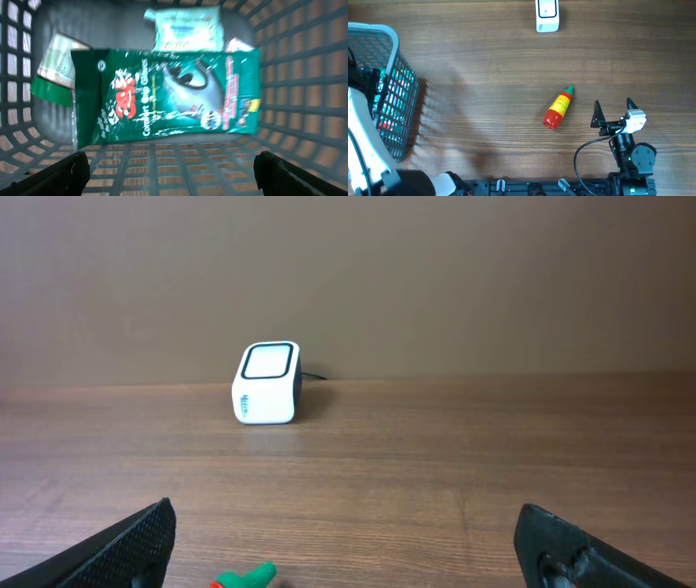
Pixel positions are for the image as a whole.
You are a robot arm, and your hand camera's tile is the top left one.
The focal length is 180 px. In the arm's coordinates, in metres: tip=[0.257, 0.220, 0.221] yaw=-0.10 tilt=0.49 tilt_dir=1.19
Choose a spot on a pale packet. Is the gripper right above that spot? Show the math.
Pale packet: pixel (187, 27)
Spot straight below the gripper: (156, 121)
Gap right in the image ~ 0.046 m
Gap up in the image ~ 0.147 m
Image right, in the arm's axes = (cos(yaw), sin(yaw)) = (cos(-0.10), sin(-0.10)) = (0.995, -0.100)
Image up, in the arm's axes = (-sin(yaw), cos(yaw)) = (0.100, 0.995)
Move = gap right * image right + gap up * image up = 0.046 * (0.995, -0.100) + 0.147 * (0.100, 0.995) = (0.060, 0.142) m
Target = tip + move = (0.257, 0.220) + (0.060, 0.142) = (0.317, 0.362) m
Length of the move = sqrt(0.060**2 + 0.142**2) = 0.154 m
Lined up (within 0.02 m)? 0.154 >= 0.02, so no
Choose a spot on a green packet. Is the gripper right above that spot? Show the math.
Green packet: pixel (169, 98)
Spot straight below the gripper: (156, 121)
Gap right in the image ~ 0.018 m
Gap up in the image ~ 0.036 m
Image right, in the arm's axes = (cos(yaw), sin(yaw)) = (cos(-0.10), sin(-0.10)) = (0.995, -0.100)
Image up, in the arm's axes = (-sin(yaw), cos(yaw)) = (0.100, 0.995)
Move = gap right * image right + gap up * image up = 0.018 * (0.995, -0.100) + 0.036 * (0.100, 0.995) = (0.022, 0.034) m
Target = tip + move = (0.257, 0.220) + (0.022, 0.034) = (0.279, 0.254) m
Length of the move = sqrt(0.022**2 + 0.034**2) = 0.040 m
Lined up (within 0.02 m)? 0.040 >= 0.02, so no
